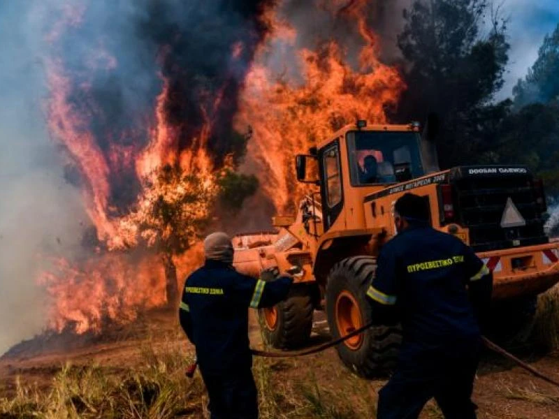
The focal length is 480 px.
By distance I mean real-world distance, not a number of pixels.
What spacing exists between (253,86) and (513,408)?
55.2 feet

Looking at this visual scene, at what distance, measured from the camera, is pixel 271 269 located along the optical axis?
395 centimetres

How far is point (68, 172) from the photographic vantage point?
1807cm

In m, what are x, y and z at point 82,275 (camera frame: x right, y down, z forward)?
(-6.41, 2.16, 15.89)

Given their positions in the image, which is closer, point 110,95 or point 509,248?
point 509,248

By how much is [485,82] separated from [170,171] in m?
13.7

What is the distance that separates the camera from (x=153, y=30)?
18729mm

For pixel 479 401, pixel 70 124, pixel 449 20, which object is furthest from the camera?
pixel 449 20

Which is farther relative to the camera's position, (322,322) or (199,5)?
(199,5)

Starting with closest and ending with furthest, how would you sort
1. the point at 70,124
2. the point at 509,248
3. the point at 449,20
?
1. the point at 509,248
2. the point at 70,124
3. the point at 449,20

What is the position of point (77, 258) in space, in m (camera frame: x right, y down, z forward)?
(-7.07, 1.73, 17.10)

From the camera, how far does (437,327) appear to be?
9.15ft

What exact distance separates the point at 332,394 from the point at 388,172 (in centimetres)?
341

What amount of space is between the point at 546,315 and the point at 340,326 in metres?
2.77

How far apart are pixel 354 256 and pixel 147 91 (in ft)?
46.0

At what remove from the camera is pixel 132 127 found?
17.6 meters

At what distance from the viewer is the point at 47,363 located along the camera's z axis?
387 inches

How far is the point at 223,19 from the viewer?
19022mm

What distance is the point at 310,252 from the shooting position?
7.63 metres

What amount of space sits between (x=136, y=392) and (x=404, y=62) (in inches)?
745

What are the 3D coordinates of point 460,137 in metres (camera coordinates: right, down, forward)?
(7.50, -2.97, 19.44)

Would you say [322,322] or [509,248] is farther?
[322,322]

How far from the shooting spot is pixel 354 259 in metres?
5.64
